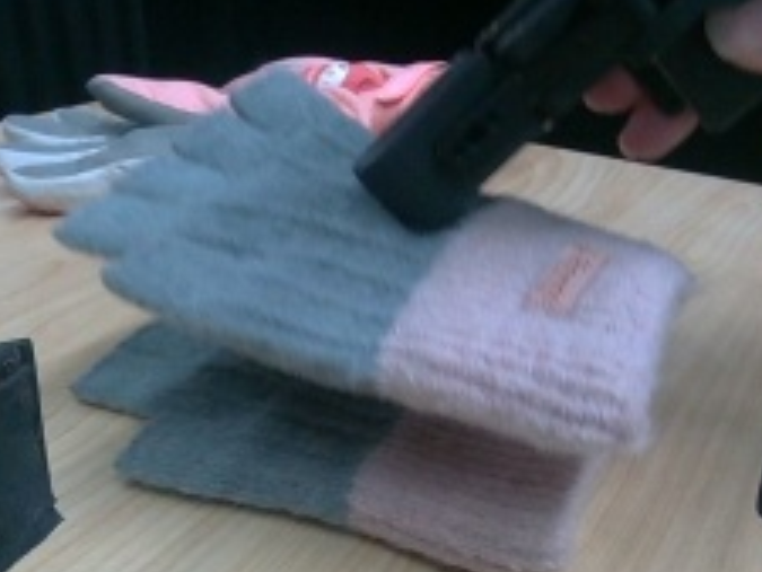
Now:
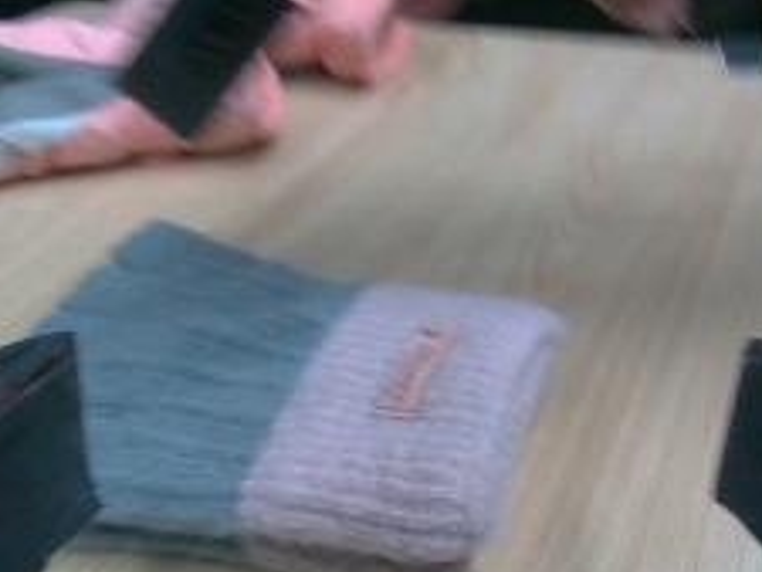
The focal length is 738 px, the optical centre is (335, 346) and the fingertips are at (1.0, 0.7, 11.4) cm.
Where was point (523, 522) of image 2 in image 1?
[606, 534]
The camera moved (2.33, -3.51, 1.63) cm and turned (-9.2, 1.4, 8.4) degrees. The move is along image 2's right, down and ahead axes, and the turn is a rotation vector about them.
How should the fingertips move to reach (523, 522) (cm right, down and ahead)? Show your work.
Same point in image 1: (606, 534)
Lens distortion: small
Without the rotation = (606, 534) rotated by (9.2, -1.4, -8.4) degrees = (595, 373)
Disparity in y = 373 - 522 = -149 px
Pixels from centre = 373 - 346 = 27 px
Depth = (focal length * move down - pixels from centre * move ahead) / disparity = (738 * (-3.51) - 27 * 1.63) / (-149) = (-2590.38 - 44.01) / (-149) = -2634.39 / (-149) = 17.7 cm
Right of the camera = (x - centre x) * depth / focal length = (523 - 335) * 17.7 / 738 = 4.5 cm
Down from the camera = (y - centre y) * depth / focal length = (522 - 346) * 17.7 / 738 = 4.2 cm
Offset = (right, down, depth) - fingertips = (4.5, 4.2, 17.7) - (1.0, 0.7, 11.4) = (3.5, 3.5, 6.3) cm
Between the fingers? no
